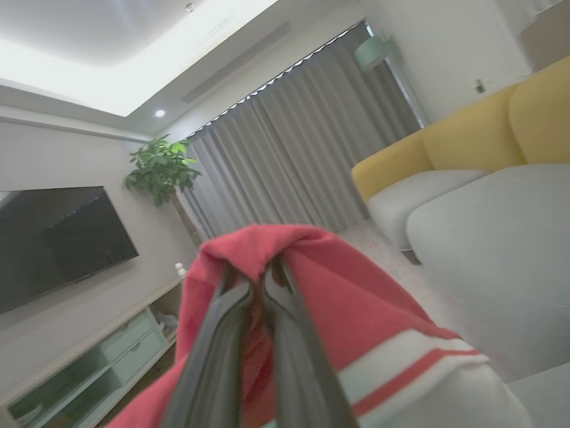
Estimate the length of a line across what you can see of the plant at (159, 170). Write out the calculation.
Physical size ≈ 72.9 cm
Endpoints: (127, 188), (186, 156)
Apparent size = √((186 − 127)² + (188 − 156)²) = 67 px
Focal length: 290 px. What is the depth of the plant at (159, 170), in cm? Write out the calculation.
Distance = focal length × physical size ÷ apparent size = 290 × 72.9 ÷ 67 = 315.5 cm
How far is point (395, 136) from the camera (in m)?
3.286
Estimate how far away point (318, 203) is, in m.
3.612
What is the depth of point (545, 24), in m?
1.197
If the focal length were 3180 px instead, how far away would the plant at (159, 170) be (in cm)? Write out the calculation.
Distance = focal length × physical size ÷ apparent size = 3180 × 72.9 ÷ 67 = 3460.0 cm
